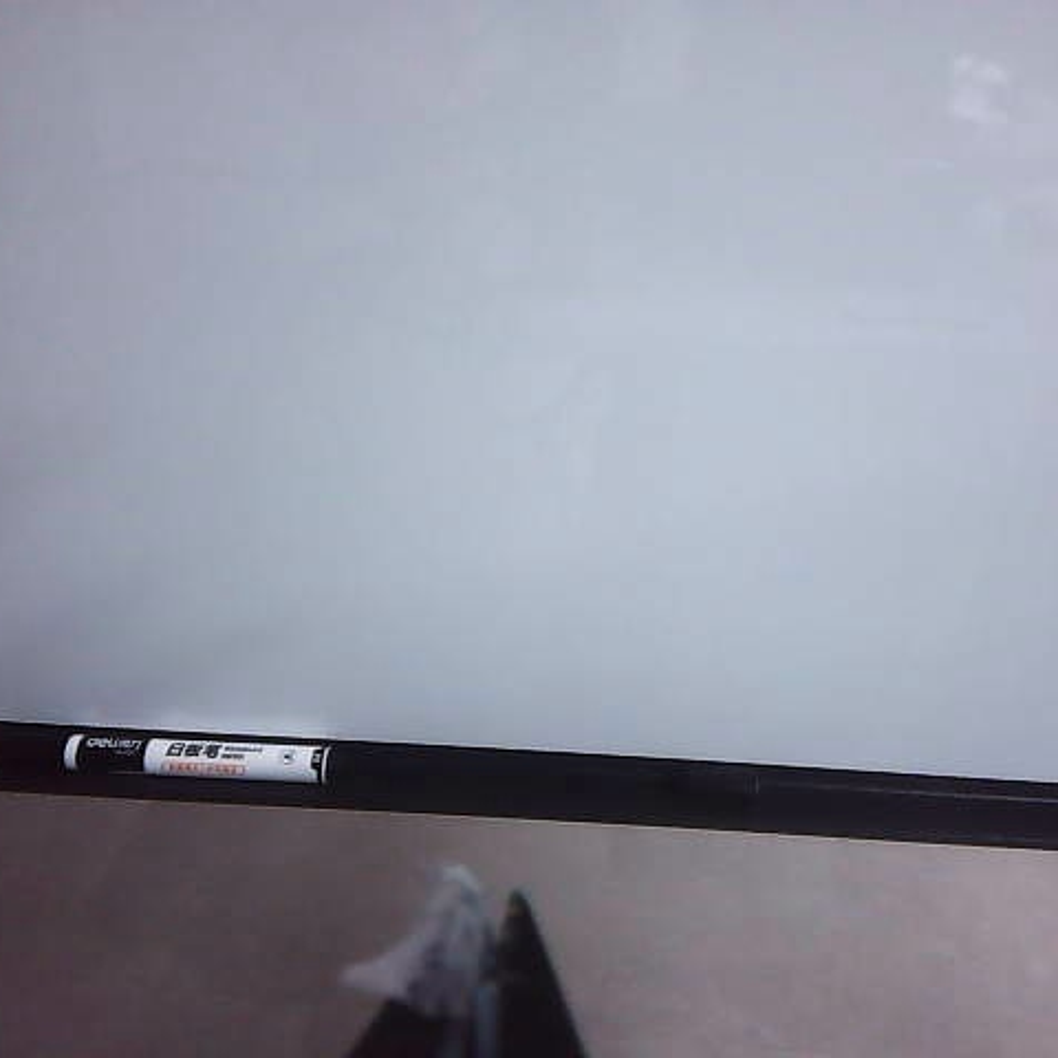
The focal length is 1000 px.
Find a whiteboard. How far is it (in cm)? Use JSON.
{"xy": [702, 380], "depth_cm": 38.1}
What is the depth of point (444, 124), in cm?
35.0
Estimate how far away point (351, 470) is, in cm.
40.7
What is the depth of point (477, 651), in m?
0.44
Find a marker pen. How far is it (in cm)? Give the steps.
Pixel: (98, 754)
Edge pixels: (65, 751), (329, 763)
Size in the image = √((329 − 65)² + (763 − 751)²) = 264 px
Real size ≈ 12.5 cm
Distance from the camera = focal length × real size ÷ size in the image = 1000 × 12.5 ÷ 264 = 47.3 cm
